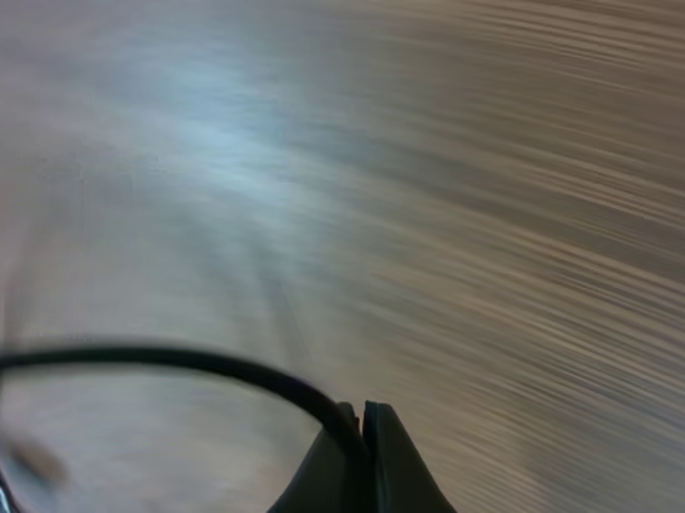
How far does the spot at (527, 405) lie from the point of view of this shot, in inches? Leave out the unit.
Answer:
5.4
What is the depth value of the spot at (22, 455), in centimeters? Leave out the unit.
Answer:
20.7
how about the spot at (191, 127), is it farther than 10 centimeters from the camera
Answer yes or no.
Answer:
yes
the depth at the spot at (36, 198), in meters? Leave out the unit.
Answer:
0.209
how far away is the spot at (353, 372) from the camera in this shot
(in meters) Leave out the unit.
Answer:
0.156
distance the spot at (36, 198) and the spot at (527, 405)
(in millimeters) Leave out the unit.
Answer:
216
